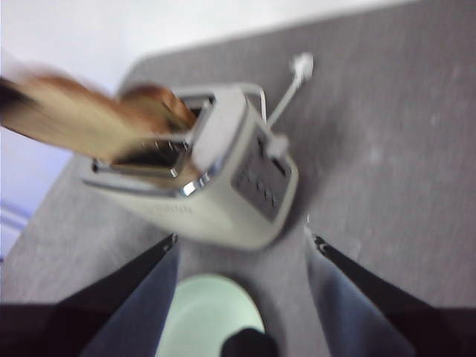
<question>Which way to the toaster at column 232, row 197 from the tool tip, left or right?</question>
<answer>left</answer>
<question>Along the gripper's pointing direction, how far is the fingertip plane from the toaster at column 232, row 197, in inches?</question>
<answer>8.2</answer>
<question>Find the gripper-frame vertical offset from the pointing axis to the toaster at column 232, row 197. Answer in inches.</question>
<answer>down by 3.0</answer>
